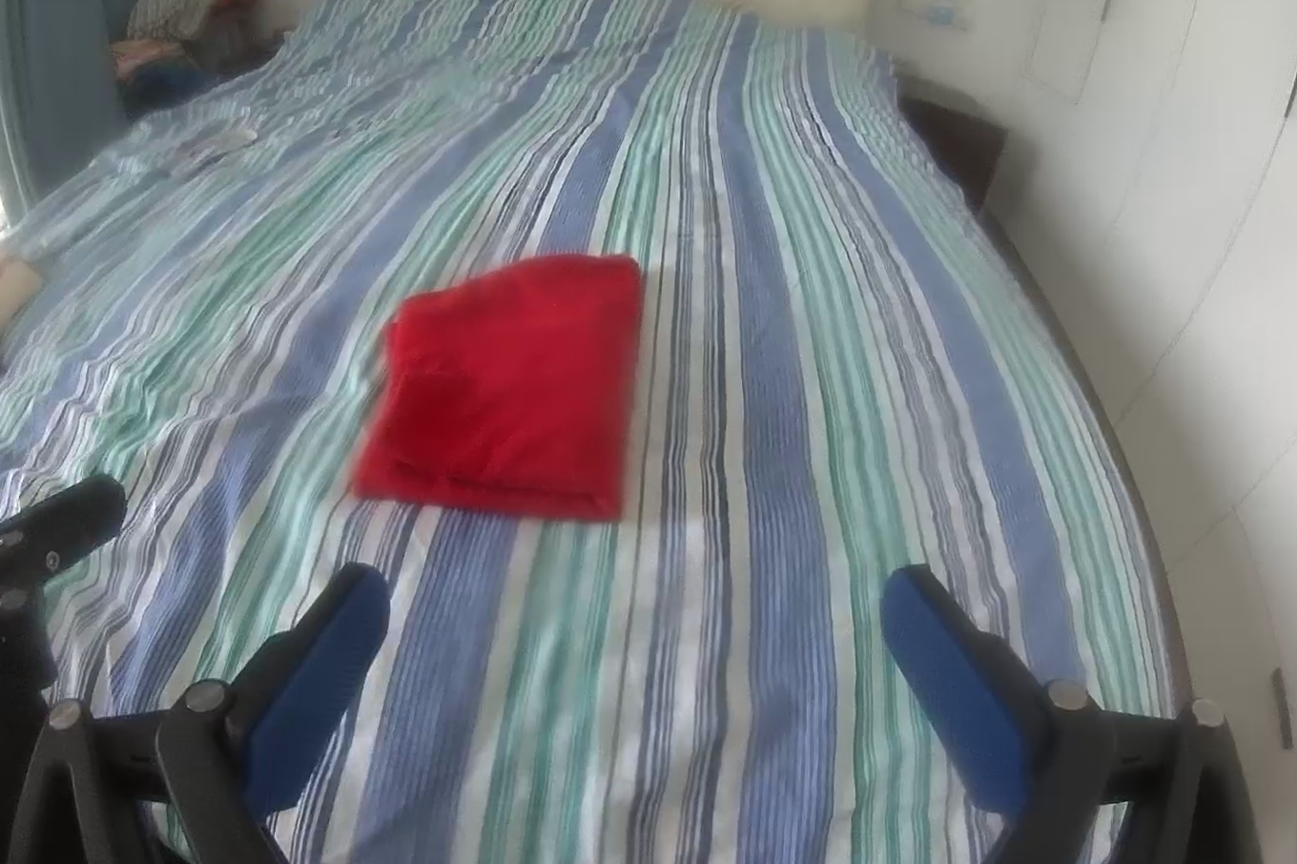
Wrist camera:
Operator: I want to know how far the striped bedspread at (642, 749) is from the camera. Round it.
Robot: Estimated at 27cm.
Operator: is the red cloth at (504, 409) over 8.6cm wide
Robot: yep
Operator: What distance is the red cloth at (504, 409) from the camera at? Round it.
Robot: Depth: 41cm.
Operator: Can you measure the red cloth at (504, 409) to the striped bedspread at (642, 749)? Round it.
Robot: approx 24cm
